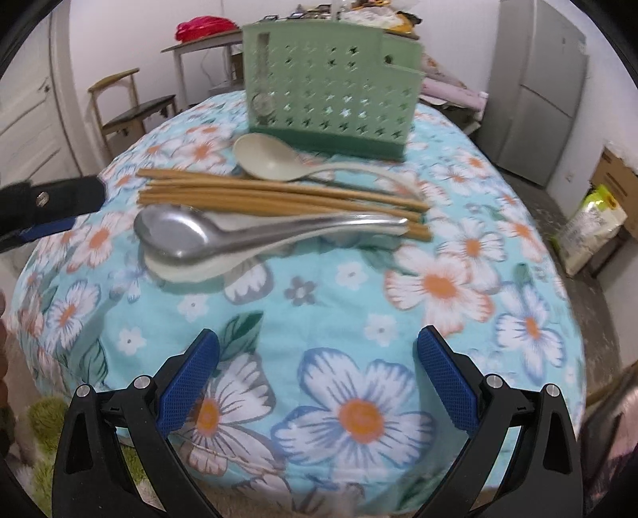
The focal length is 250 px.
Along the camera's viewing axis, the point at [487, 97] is 130 cm out.
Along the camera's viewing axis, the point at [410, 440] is 8 cm out.
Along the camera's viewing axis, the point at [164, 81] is 114 cm out.
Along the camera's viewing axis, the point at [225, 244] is 14 cm out.
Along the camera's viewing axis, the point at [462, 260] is 15 cm out.
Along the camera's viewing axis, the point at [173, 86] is 125 cm out.
